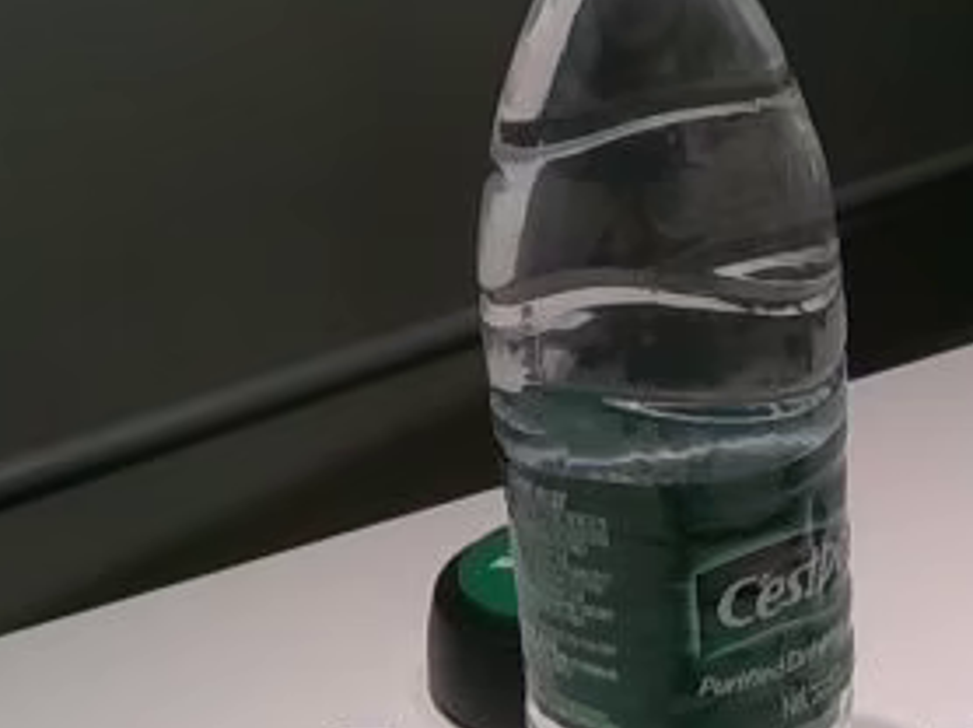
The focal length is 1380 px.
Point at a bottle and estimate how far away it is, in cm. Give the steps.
Location: (659, 281)
Edges: (494, 414), (843, 385)
Apparent span = sqrt((843 - 494)^2 + (414 - 385)^2) = 350 px
Actual span ≈ 6.2 cm
Depth = focal length * actual span / apparent span = 1380 * 6.2 / 350 = 24.4 cm
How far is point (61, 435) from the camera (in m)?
0.884
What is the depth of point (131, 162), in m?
0.861
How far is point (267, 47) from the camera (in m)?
0.889
